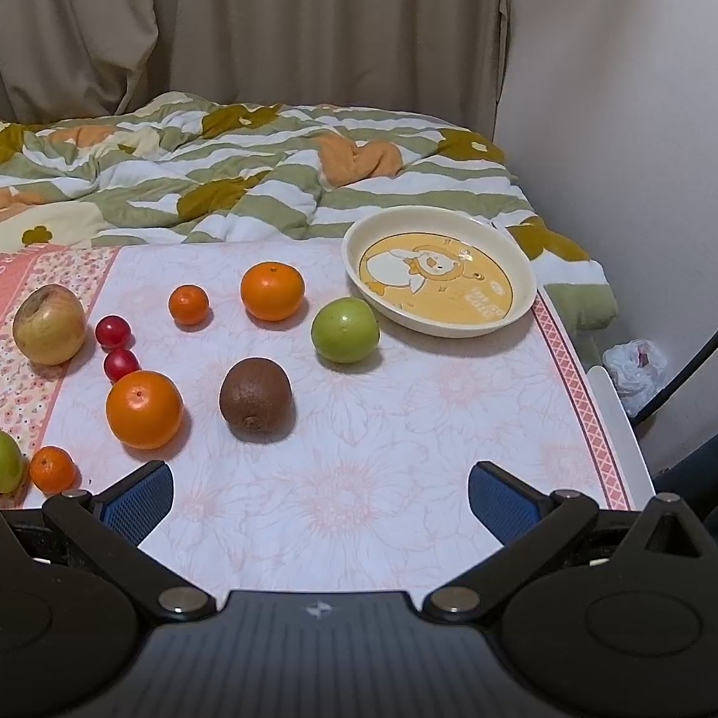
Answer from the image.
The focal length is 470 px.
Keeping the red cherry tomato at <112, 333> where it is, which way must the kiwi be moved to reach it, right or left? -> left
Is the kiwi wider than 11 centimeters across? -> no
